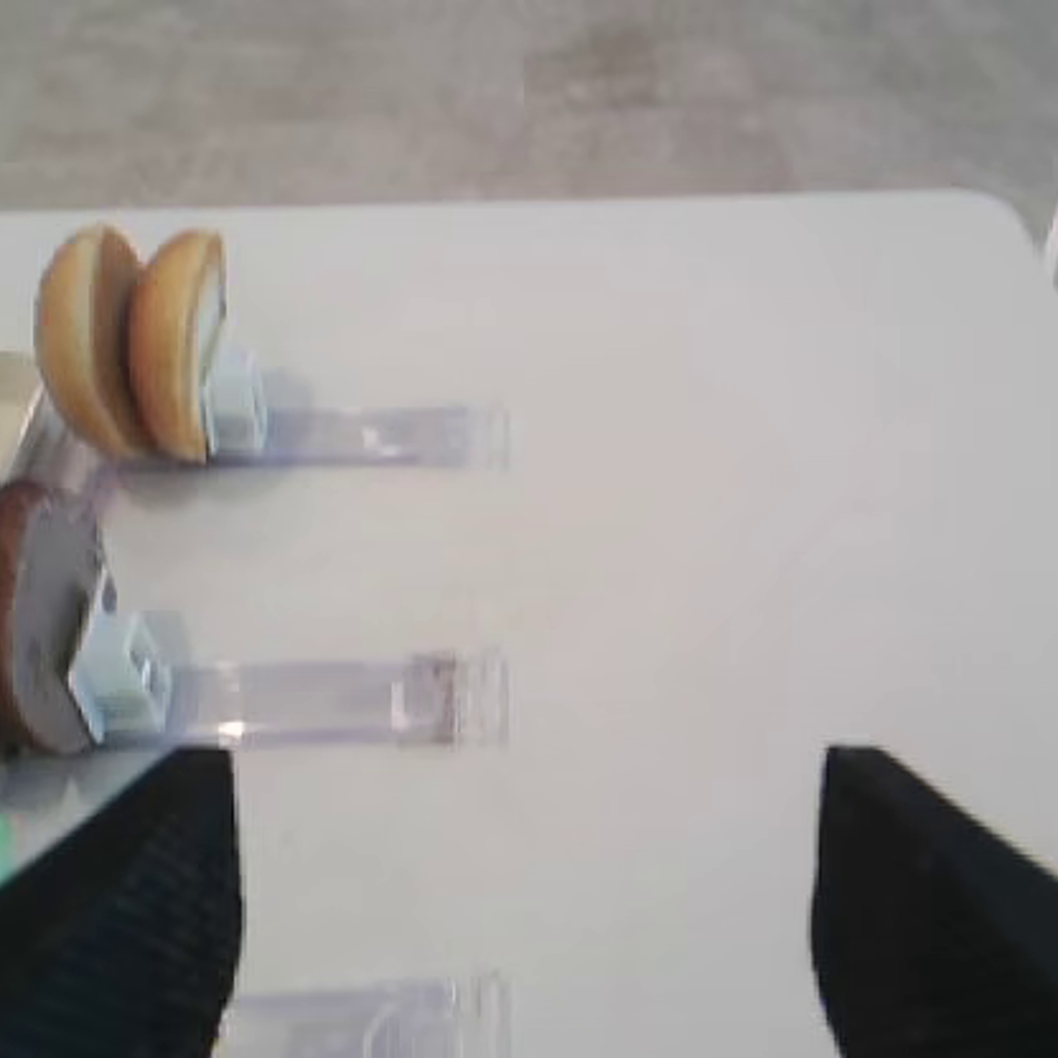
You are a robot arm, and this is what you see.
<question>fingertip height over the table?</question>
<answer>The drop is 245 millimeters.</answer>
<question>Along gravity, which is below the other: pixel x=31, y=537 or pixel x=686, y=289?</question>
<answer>Pixel x=686, y=289 is lower.</answer>
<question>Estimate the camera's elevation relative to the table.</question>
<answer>It's 351 millimeters up.</answer>
